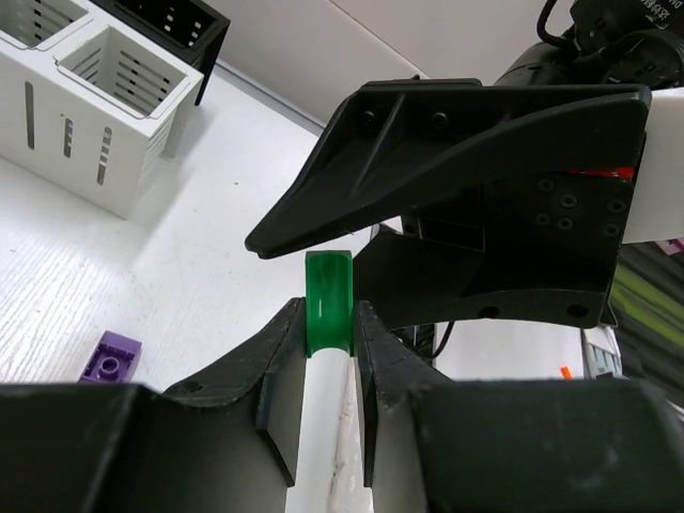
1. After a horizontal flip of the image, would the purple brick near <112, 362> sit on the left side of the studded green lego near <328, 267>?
no
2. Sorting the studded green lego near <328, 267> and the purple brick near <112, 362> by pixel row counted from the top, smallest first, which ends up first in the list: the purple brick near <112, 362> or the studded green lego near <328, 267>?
the studded green lego
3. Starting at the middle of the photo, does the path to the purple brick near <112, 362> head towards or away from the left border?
towards
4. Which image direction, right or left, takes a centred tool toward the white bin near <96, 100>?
left
